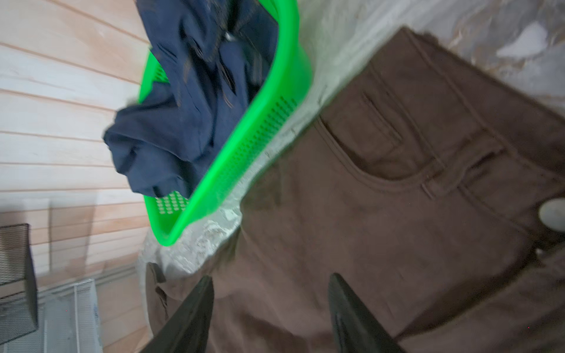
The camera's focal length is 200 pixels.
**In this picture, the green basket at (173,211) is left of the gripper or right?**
left

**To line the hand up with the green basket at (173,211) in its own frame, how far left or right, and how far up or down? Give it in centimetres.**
left 17.2; down 13.5

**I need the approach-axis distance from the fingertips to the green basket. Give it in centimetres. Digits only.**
23.6

